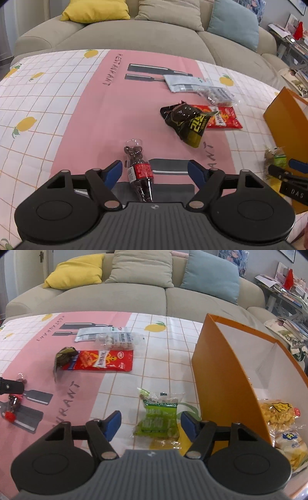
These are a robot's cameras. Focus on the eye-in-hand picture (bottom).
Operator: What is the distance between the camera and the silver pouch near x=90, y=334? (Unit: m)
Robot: approximately 0.327 metres
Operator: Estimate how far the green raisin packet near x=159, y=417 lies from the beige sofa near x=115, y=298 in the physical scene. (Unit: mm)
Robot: approximately 604 millimetres
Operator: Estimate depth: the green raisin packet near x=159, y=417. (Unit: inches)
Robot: approximately 6.3 inches
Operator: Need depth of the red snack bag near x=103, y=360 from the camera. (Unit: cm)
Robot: approximately 27.1 centimetres
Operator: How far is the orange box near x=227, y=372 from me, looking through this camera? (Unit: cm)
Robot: approximately 15.8 centimetres
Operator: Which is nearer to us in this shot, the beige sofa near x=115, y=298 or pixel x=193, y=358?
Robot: pixel x=193, y=358
